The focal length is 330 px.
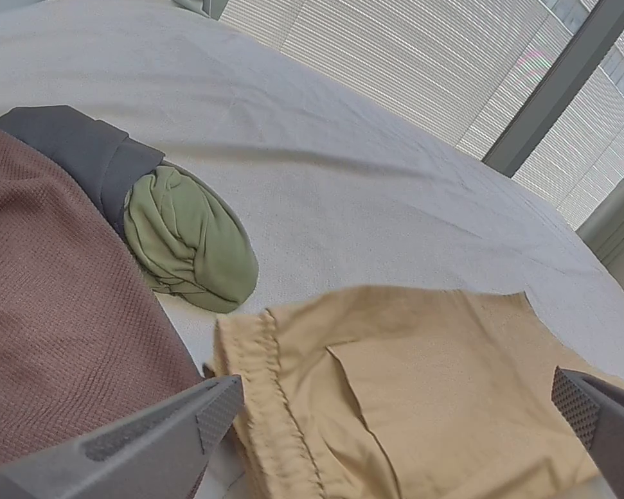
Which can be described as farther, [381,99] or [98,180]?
[381,99]

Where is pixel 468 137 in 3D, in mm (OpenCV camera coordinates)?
(687, -502, 1318)

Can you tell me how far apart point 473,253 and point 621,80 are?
1481 mm

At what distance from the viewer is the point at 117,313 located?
18.3cm

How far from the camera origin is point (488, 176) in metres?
1.06

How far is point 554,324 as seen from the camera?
0.46m

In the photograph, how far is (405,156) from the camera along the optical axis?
729mm

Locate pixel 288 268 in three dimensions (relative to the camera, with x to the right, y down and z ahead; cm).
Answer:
(-2.2, 1.8, 32.2)

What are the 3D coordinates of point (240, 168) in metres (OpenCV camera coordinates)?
(-0.088, -0.095, 0.396)

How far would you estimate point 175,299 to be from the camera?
0.817ft

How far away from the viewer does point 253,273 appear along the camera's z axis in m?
0.28

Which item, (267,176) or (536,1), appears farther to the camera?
(536,1)

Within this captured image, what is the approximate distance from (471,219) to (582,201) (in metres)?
1.43

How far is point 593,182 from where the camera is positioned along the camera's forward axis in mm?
1365

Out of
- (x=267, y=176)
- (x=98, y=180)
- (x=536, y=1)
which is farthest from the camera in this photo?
(x=536, y=1)

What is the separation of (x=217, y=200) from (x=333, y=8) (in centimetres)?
103.7

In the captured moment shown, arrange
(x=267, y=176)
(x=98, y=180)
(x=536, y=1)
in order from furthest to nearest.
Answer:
1. (x=536, y=1)
2. (x=267, y=176)
3. (x=98, y=180)

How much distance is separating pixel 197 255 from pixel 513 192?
1.20 metres

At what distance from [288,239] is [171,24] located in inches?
26.49

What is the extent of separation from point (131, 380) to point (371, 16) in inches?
48.70

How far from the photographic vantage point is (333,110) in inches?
28.65

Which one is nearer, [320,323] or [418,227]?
[320,323]

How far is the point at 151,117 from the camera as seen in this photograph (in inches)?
14.82
